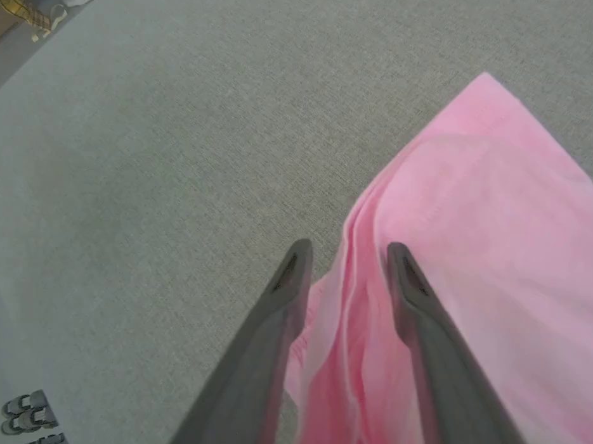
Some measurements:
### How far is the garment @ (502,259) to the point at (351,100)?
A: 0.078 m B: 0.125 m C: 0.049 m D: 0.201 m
B

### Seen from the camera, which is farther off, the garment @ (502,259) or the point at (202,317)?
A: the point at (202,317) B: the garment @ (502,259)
A

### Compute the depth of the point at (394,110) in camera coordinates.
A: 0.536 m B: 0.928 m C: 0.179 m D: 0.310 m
C

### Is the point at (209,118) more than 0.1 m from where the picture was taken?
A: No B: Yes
B

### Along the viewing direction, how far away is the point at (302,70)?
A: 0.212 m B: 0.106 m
A

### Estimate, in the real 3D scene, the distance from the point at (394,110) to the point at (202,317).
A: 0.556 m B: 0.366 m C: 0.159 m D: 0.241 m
C

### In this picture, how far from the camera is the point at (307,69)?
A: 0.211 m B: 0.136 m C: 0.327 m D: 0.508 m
A

